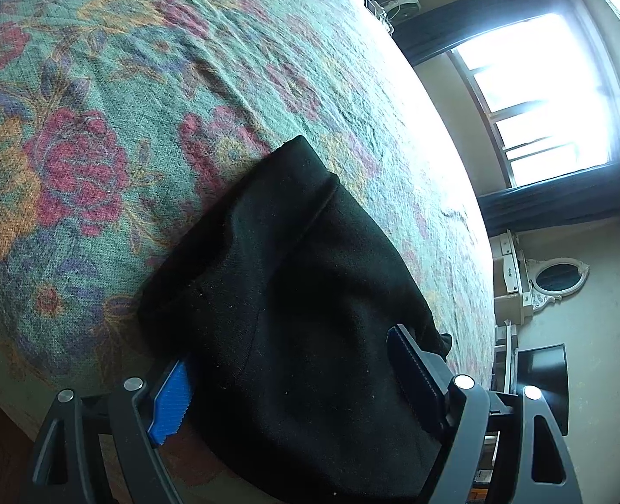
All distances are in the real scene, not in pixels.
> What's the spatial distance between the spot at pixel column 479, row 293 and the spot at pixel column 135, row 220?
1006 mm
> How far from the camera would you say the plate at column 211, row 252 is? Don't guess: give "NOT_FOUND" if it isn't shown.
NOT_FOUND
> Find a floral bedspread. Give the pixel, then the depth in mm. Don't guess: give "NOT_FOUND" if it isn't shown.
column 103, row 120, 94 mm
